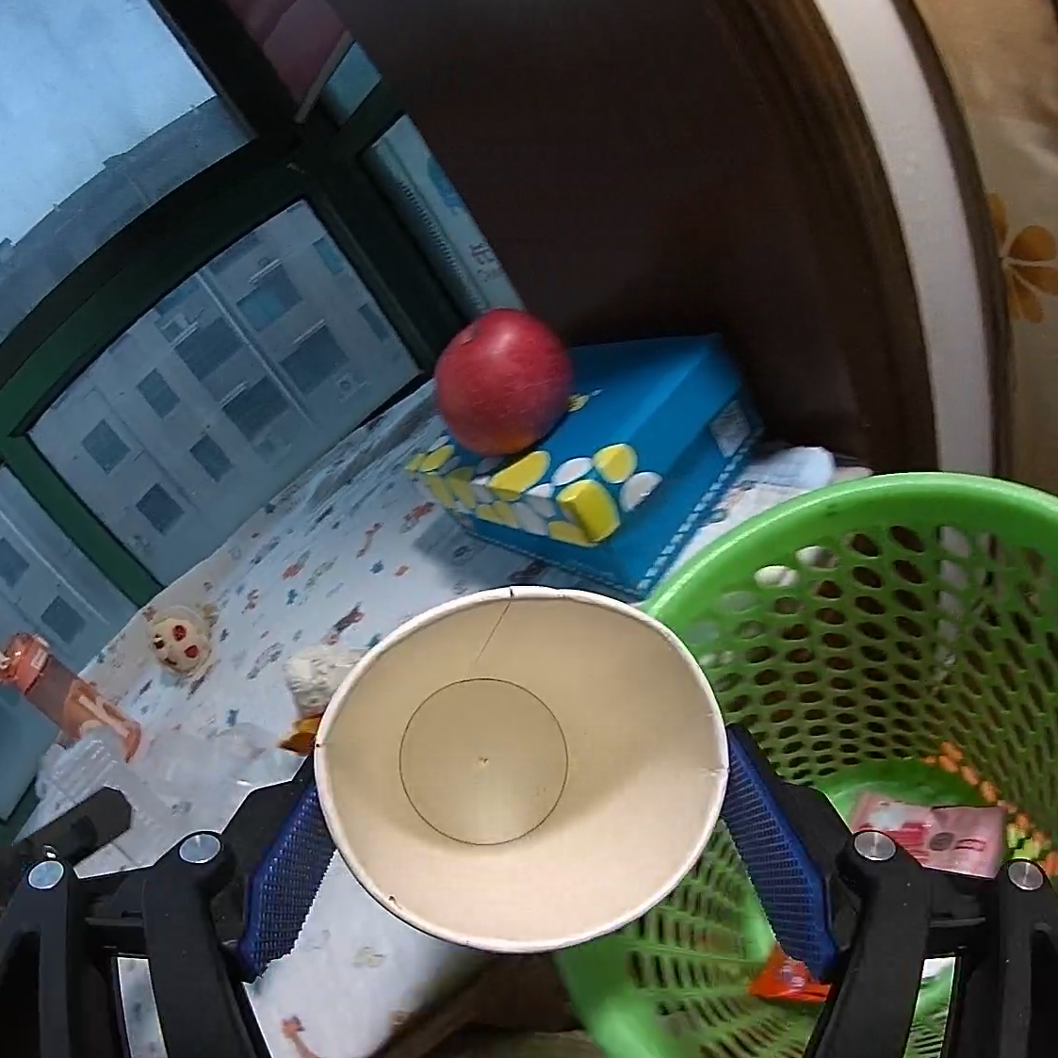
### Going by the photo, to move the red apple to where the green basket at pixel (870,624) is, would you go right or left?
right

### Against the blue tissue box at pixel (614,492), is the green basket at pixel (870,624) positioned right or left in this shot?
right

### if the fingers only open to 11 centimeters, is the red apple too wide for them? (yes/no)
no

### quick one: in the image, would the green basket at pixel (870,624) go down or up to get to the red apple?
up

